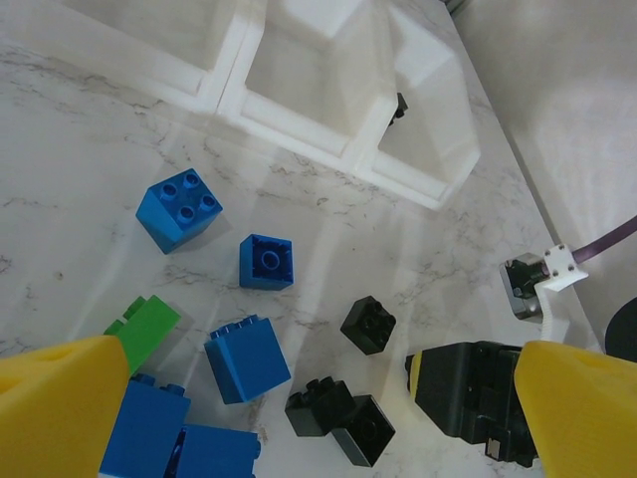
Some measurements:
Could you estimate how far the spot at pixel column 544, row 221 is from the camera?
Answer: 61.7 centimetres.
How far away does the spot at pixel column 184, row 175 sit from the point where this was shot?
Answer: 23.1 centimetres.
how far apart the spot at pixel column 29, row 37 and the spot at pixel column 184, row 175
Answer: 11.6 centimetres.
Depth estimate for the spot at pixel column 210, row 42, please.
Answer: 30.8 centimetres.
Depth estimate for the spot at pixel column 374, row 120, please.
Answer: 31.7 centimetres.
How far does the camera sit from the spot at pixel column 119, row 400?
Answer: 9.5 centimetres.
